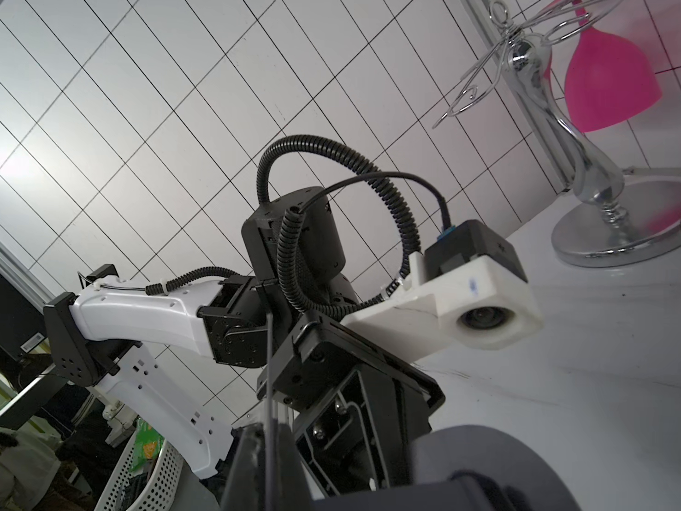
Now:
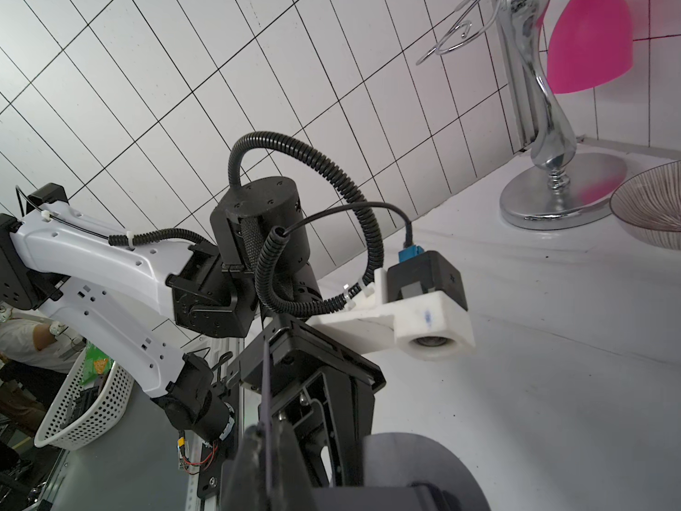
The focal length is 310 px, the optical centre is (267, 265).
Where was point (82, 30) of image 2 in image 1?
[140, 146]
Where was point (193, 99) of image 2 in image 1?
[231, 187]
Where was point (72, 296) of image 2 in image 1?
[128, 370]
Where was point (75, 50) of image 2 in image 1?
[135, 162]
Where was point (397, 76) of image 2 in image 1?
[417, 141]
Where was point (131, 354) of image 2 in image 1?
[181, 429]
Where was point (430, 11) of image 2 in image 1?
[438, 83]
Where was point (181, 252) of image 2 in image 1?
moved
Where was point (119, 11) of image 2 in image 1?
[169, 128]
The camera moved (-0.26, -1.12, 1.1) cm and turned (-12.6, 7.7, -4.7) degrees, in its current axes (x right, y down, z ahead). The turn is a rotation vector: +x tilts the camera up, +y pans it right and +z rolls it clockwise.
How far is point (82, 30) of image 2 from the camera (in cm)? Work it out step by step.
In image 1: (140, 146)
Lens distortion: small, but non-square pixels can throw off triangulation
Depth by eye ≈ 51.0 cm
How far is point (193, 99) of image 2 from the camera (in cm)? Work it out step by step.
In image 1: (231, 187)
Lens distortion: small, but non-square pixels can throw off triangulation
Depth by eye ≈ 56.8 cm
